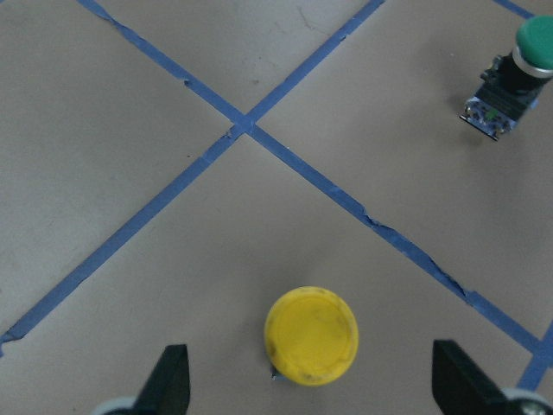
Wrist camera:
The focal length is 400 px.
- How much space is there between your fingertips and the yellow button?
A: 3 cm
B: 6 cm
C: 13 cm
- A
